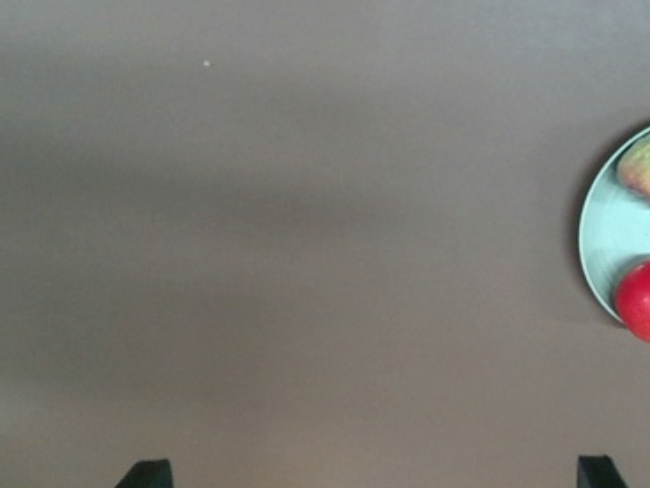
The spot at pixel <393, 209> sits 658 mm from the camera.
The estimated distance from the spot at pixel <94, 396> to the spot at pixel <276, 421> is 200 mm.
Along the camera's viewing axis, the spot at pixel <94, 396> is 786 mm out.
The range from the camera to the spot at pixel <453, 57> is 602 mm.
